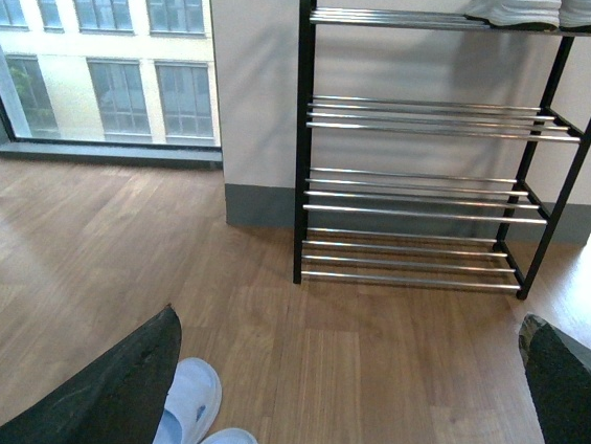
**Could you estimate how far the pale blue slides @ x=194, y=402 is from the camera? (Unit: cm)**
60.5 centimeters

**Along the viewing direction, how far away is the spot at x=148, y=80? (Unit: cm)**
149.9 centimeters

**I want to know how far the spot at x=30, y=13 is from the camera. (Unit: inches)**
56.2 inches

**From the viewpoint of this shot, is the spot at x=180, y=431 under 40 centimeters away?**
no

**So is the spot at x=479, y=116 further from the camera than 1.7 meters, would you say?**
no

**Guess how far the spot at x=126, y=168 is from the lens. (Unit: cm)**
152.5 centimeters

